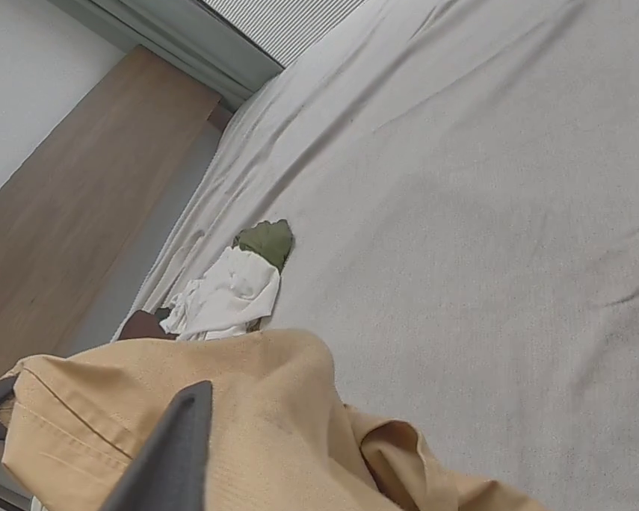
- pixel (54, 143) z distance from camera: 36.5 in.
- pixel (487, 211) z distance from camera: 12.6 in.
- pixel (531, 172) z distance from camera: 11.9 in.
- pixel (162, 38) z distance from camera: 45.0 in.
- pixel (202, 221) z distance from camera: 34.9 in.
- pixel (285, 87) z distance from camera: 41.5 in.
